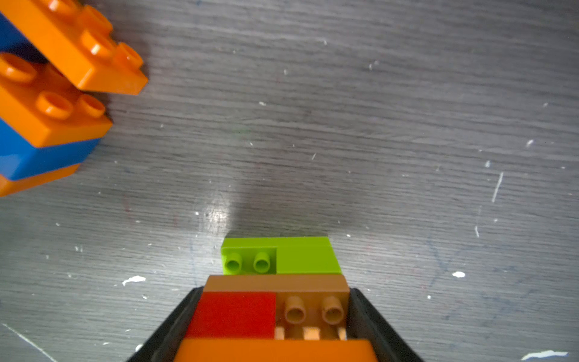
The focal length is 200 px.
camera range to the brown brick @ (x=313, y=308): 8 centimetres
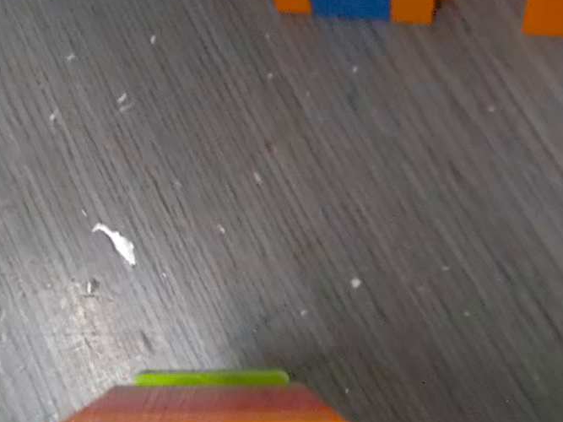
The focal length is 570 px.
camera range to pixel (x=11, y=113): 18 centimetres
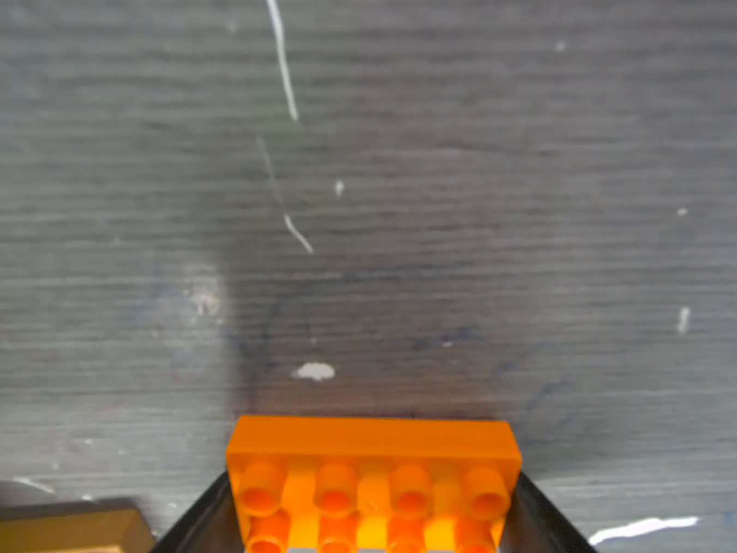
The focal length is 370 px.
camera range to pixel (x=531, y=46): 5 centimetres
